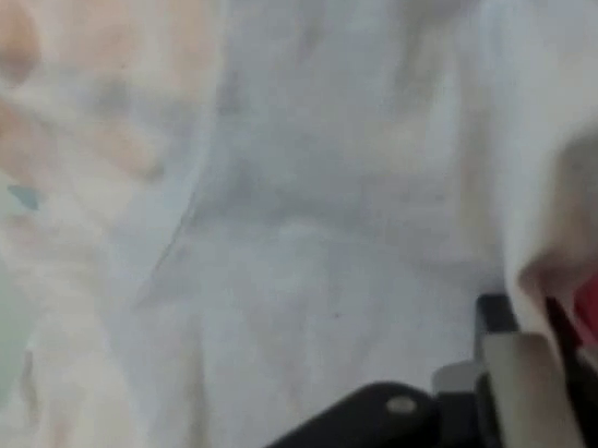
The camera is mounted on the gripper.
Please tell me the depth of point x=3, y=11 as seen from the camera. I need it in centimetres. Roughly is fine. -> 18 centimetres
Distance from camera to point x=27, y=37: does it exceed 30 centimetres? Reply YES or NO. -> NO
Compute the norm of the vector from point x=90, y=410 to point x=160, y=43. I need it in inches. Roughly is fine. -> 4 inches
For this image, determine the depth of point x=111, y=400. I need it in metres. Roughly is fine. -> 0.20 metres
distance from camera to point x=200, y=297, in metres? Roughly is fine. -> 0.19 metres
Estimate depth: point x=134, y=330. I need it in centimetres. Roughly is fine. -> 20 centimetres
